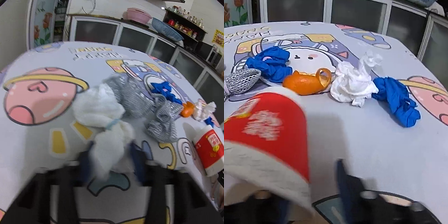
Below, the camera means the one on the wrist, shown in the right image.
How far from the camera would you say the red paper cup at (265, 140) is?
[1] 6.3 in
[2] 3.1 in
[2]
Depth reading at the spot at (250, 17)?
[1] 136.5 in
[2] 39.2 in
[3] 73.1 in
[3]
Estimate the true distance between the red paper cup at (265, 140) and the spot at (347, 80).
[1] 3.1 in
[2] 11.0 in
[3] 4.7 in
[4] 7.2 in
[3]
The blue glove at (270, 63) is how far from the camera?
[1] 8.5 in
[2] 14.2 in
[1]
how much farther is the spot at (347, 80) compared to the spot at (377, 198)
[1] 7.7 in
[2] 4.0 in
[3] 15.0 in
[2]
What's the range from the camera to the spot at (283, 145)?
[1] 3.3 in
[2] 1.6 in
[1]
